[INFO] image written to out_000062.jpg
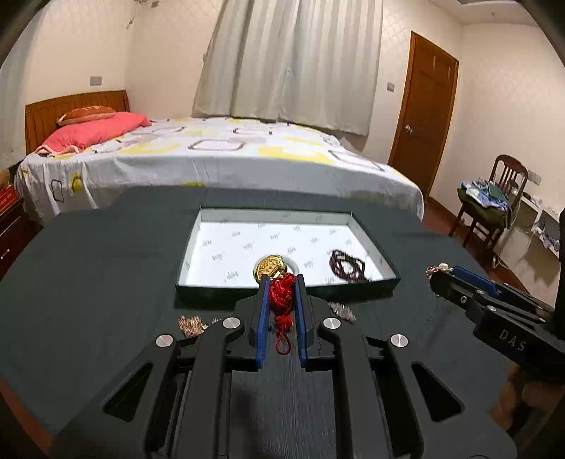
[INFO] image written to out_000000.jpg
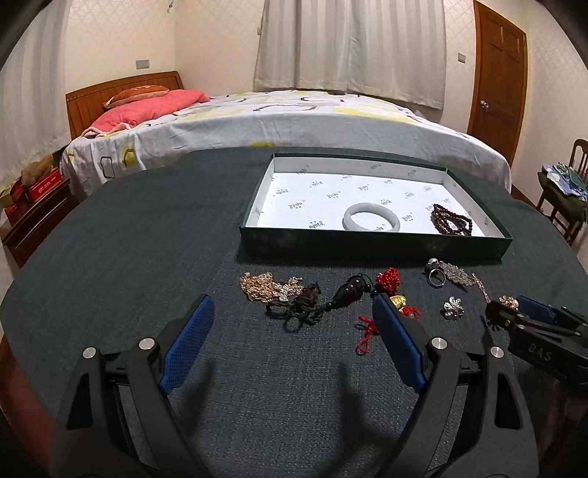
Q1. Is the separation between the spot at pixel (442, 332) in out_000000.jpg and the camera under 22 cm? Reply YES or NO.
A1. YES

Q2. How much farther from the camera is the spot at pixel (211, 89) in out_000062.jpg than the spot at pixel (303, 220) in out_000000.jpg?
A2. 131.1 cm

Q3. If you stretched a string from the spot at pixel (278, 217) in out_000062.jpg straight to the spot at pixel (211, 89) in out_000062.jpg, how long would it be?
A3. 176.7 cm

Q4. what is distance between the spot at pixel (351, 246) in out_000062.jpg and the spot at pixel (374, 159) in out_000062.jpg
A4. 207.3 cm

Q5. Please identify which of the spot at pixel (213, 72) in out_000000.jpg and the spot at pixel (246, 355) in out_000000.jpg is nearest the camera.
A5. the spot at pixel (246, 355) in out_000000.jpg

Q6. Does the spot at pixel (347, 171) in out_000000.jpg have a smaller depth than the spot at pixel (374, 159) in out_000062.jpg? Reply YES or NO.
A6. YES

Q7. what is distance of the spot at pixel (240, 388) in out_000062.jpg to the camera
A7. 17.3 cm

